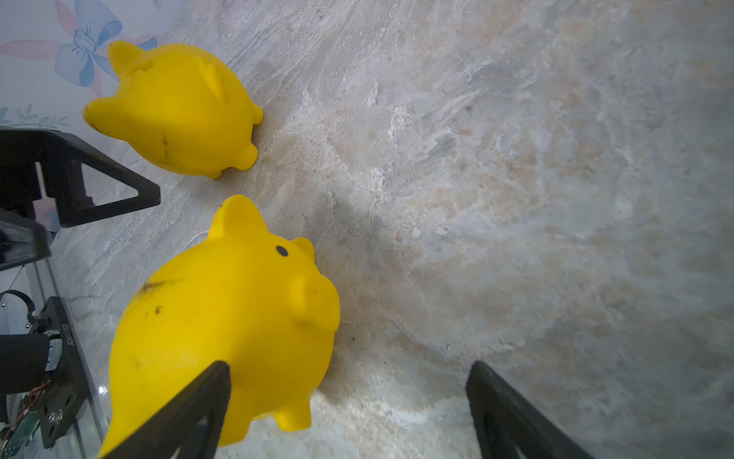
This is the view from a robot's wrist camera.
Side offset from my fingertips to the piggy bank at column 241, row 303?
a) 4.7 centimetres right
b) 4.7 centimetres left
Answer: b)
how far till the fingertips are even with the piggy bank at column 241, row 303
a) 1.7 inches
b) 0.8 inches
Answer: b)
